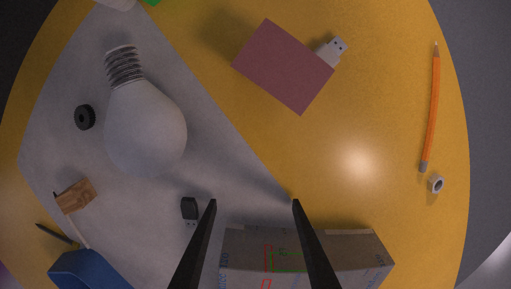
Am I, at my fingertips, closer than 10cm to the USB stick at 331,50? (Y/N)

N

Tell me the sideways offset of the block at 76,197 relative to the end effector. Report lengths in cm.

Left by 17.1cm

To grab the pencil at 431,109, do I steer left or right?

Right

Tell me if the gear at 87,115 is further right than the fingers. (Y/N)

N

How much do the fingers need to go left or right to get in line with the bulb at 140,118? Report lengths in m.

Left by 0.062m

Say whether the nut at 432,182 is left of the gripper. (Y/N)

N

